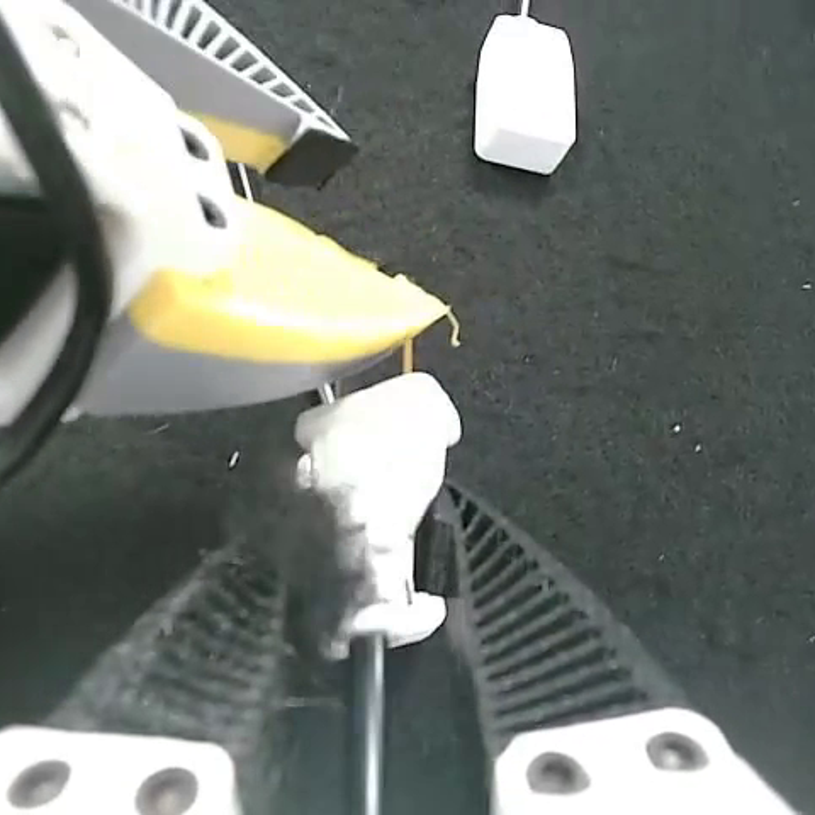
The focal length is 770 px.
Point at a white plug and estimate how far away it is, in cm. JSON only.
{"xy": [523, 128], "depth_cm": 24.3}
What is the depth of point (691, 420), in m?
0.247
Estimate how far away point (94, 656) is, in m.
0.178
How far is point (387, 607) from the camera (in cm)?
11.4
